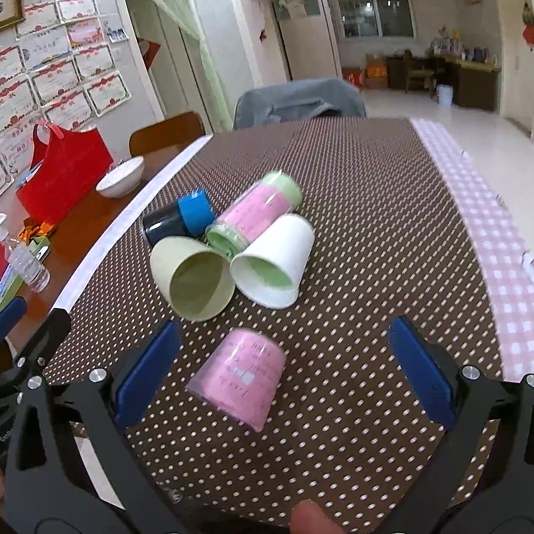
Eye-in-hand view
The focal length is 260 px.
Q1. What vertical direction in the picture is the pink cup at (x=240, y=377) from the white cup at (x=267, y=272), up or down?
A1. down

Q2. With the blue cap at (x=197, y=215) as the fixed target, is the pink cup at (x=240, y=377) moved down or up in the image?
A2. up

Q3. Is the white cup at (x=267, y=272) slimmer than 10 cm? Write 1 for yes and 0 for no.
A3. 1

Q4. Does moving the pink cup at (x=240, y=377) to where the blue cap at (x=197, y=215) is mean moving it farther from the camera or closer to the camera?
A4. farther

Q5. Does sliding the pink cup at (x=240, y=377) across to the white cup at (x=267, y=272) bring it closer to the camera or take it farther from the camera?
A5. farther

